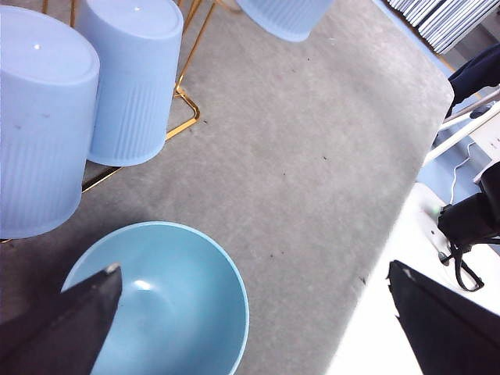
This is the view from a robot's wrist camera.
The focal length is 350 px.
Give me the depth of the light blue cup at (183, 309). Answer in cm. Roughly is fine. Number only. 27
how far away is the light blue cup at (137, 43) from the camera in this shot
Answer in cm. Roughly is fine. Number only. 20
